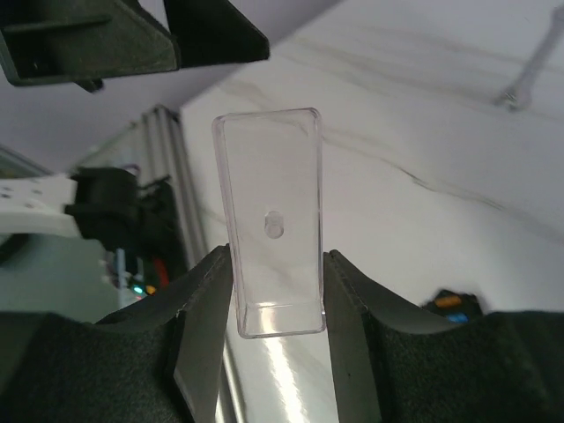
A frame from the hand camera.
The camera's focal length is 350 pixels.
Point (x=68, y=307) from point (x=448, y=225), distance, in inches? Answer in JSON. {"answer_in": 22.7}
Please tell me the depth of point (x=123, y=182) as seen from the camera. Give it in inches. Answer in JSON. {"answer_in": 16.5}
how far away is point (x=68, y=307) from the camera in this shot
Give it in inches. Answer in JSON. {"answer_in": 22.0}
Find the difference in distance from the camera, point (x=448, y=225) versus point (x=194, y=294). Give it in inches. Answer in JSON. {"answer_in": 10.5}
